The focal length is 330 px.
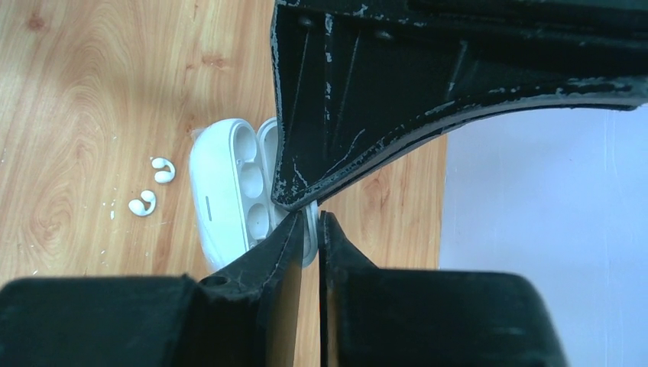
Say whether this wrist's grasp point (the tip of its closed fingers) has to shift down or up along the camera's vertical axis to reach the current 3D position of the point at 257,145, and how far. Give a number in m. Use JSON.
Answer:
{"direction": "up", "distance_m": 0.033}

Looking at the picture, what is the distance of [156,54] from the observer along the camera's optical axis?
368mm

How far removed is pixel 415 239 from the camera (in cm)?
54.5

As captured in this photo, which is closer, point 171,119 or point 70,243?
point 70,243

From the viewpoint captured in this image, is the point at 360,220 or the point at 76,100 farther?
the point at 360,220

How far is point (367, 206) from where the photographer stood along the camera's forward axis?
0.501 meters

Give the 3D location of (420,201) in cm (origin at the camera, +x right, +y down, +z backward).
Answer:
(17.0, 3.4, -55.6)

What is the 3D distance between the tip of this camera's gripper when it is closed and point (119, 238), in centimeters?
28.2

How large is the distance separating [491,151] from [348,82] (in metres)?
0.496

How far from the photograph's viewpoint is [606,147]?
395mm

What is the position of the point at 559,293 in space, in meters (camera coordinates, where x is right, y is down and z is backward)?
(0.301, 0.141, -0.409)

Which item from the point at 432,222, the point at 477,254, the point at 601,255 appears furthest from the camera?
the point at 432,222

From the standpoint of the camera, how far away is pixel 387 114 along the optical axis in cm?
9.6

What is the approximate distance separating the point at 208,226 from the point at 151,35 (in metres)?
0.334

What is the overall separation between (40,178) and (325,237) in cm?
33.8

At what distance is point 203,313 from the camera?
1.74 inches

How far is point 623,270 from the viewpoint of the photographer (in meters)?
0.363

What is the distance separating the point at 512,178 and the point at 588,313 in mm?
193

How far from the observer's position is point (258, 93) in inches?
16.76

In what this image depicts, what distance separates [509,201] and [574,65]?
1.581 ft

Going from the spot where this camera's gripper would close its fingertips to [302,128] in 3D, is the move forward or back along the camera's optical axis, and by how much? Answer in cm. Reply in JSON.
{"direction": "back", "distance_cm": 2.7}

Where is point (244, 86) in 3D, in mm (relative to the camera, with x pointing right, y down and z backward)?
(-96, -121, -417)

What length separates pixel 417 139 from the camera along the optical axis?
0.097 m

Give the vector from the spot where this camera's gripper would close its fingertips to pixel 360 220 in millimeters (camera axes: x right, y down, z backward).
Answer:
(65, 40, -343)

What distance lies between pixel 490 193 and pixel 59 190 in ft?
1.822

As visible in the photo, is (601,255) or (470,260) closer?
(601,255)

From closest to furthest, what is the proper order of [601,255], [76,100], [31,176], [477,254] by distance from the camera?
[31,176] < [76,100] < [601,255] < [477,254]
